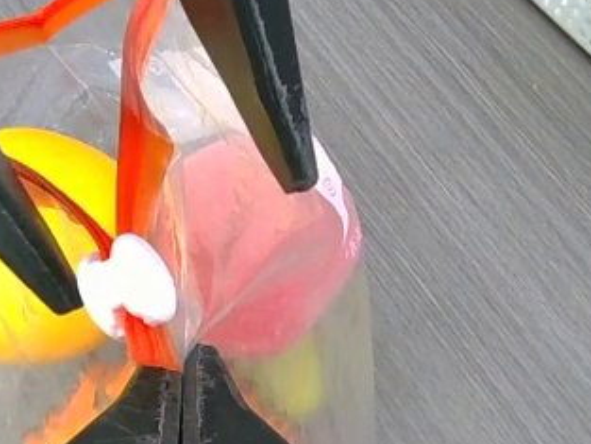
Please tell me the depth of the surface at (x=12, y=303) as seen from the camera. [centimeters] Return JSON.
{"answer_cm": 23.0}
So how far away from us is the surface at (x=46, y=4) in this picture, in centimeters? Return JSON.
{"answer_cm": 50.1}
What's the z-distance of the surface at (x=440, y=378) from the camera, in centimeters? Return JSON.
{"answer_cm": 41.0}
